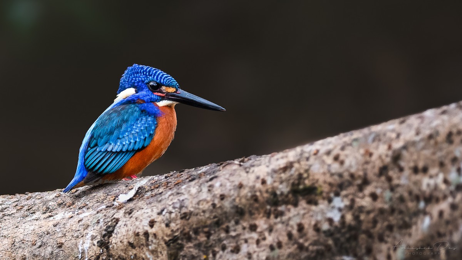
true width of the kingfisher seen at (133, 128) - 47 mm
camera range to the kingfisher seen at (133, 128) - 442 mm
